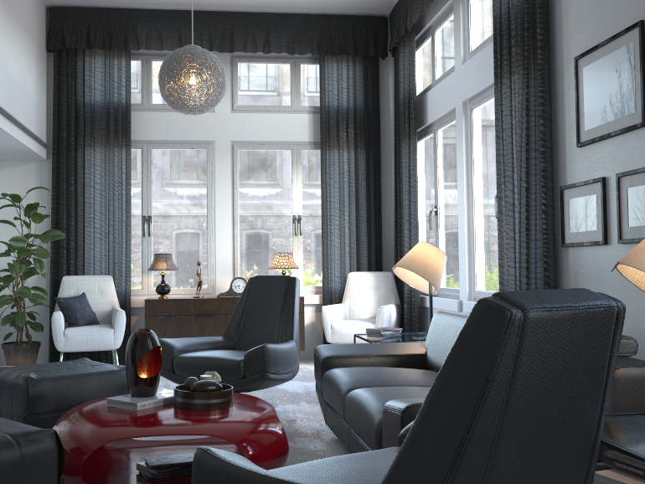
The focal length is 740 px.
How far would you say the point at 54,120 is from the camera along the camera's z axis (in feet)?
21.9

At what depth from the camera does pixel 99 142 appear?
264 inches

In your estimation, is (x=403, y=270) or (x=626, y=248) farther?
(x=403, y=270)

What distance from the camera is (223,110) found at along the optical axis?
7.05 metres

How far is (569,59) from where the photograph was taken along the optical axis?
156 inches

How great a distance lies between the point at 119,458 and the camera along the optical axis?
3.31 meters

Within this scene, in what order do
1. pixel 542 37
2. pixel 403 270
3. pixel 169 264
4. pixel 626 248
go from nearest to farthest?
pixel 626 248 < pixel 542 37 < pixel 403 270 < pixel 169 264

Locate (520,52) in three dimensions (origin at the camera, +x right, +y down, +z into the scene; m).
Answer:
(1.13, -1.09, 4.29)

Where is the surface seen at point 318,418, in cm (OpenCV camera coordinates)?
(-2, 101, 426)

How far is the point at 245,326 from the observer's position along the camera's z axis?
4.80 m

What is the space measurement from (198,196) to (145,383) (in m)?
4.11

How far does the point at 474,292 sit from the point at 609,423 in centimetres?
326

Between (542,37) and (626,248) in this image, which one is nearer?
(626,248)

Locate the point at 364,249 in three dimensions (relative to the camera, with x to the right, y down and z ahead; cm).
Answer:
(40, 7, 707)

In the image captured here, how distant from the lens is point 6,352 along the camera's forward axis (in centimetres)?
608

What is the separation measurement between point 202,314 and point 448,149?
2524 mm

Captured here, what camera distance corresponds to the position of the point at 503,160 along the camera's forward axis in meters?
4.53

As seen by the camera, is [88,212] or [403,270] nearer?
[403,270]

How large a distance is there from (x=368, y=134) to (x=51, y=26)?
3.11 meters

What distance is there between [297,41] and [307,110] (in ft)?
2.16

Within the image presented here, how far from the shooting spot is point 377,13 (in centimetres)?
717

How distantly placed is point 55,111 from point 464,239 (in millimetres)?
3852

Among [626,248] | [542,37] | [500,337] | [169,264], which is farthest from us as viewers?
[169,264]
